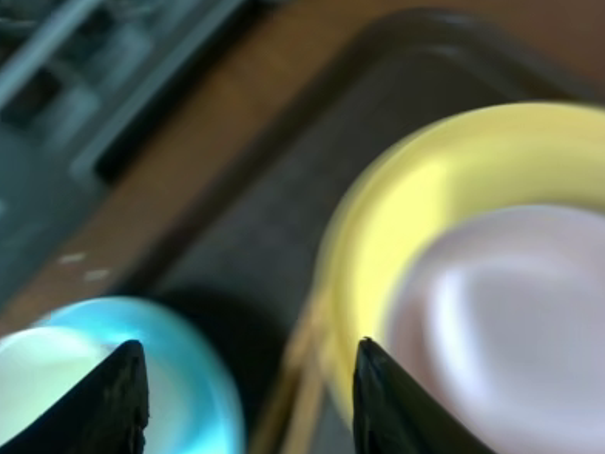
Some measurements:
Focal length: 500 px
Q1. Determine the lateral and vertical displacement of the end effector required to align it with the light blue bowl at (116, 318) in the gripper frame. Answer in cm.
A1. left by 5.7 cm and down by 6.8 cm

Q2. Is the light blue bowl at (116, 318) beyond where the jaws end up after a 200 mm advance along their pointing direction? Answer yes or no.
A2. no

